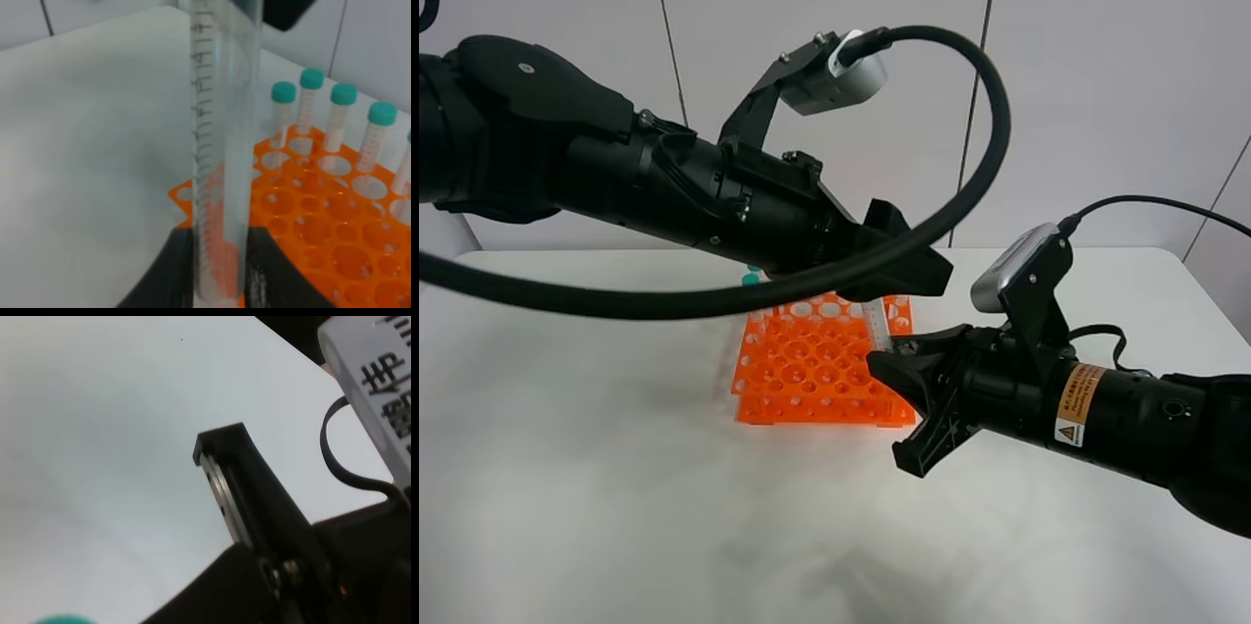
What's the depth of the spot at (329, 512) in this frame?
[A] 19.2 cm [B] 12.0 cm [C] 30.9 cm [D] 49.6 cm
[D]
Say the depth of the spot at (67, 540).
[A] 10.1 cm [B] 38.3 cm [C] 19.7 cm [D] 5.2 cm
[B]
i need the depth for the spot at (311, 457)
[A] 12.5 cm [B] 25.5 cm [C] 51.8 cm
[C]
